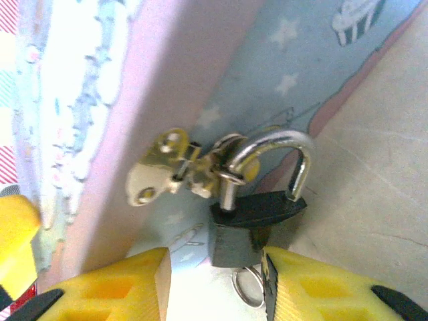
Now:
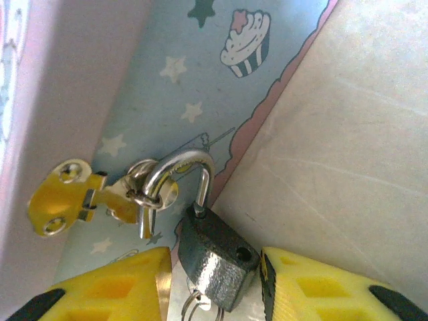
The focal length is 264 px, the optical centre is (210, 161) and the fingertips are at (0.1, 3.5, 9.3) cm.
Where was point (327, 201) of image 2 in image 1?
[402, 172]
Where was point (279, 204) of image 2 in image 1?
[346, 177]
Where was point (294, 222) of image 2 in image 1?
[361, 194]
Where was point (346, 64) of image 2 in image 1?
out of view
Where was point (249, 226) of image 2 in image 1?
[309, 200]
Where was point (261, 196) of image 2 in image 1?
[325, 169]
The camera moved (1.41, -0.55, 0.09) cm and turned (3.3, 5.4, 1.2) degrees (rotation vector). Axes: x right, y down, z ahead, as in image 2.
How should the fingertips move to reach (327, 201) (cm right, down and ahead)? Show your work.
Match in image 1: (402, 172)
Lens distortion: small
With the camera's turn undone = (402, 172) rotated by (-3.3, -5.4, -1.2) degrees = (367, 183)
Parallax in x = 367 - 327 = 40 px
Pixels from centre = 367 - 210 = 157 px
Depth = (focal length * move right - pixels from centre * move ahead) / parallax = (264 * 1.41 - 157 * 0.09) / 40 = (372.24 - 14.13) / 40 = 358.11 / 40 = 9.0 cm
Right of the camera = (x - centre x) * depth / focal length = (327 - 210) * 9.0 / 264 = 4.0 cm
Down from the camera = (y - centre y) * depth / focal length = (201 - 161) * 9.0 / 264 = 1.4 cm
From the fingertips = (right, down, depth) - fingertips = (4.0, 1.4, 9.0) - (0.1, 3.5, 9.3) = (3.9, -2.1, -0.3) cm
Between the fingers? no
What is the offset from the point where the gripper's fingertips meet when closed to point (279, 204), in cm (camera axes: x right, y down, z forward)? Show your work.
Match in image 1: (346, 177)
Lens distortion: small
With the camera's turn undone = (346, 177) rotated by (-3.3, -5.4, -1.2) degrees = (317, 189)
Parallax in x = 317 - 279 = 38 px
Pixels from centre = 317 - 210 = 107 px
Depth = (focal length * move right - pixels from centre * move ahead) / parallax = (264 * 1.41 - 107 * 0.09) / 38 = (372.24 - 9.63) / 38 = 362.61 / 38 = 9.5 cm
Right of the camera = (x - centre x) * depth / focal length = (279 - 210) * 9.5 / 264 = 2.5 cm
Down from the camera = (y - centre y) * depth / focal length = (204 - 161) * 9.5 / 264 = 1.5 cm
From the fingertips = (right, down, depth) - fingertips = (2.5, 1.5, 9.5) - (0.1, 3.5, 9.3) = (2.4, -2.0, 0.2) cm
Between the fingers? maybe
